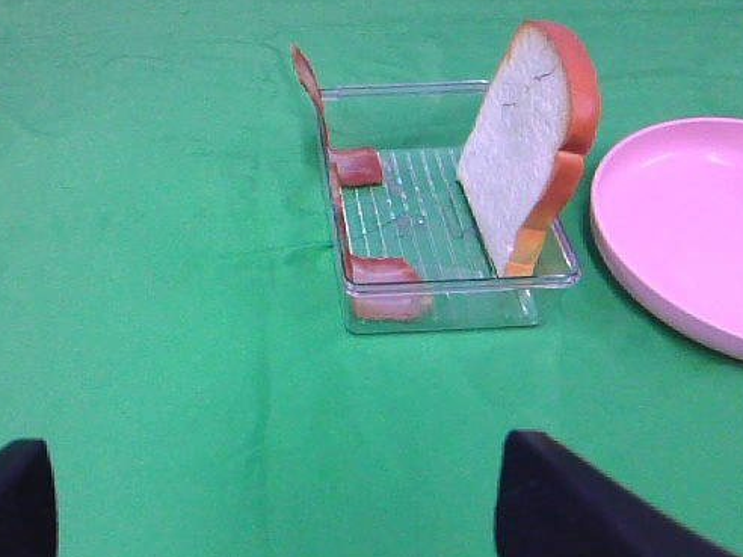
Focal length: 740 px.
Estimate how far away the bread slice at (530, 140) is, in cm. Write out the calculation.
Physical size: about 13.7 cm
Endpoints: (486, 248), (575, 35)
Size in pixels = sqrt((575 - 486)^2 + (248 - 35)^2) = 231 px
Distance = focal length * physical size / size in pixels = 740 * 13.7 / 231 = 43.9 cm
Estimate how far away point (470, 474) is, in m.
0.387
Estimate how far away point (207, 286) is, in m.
0.471
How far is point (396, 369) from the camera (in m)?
0.430
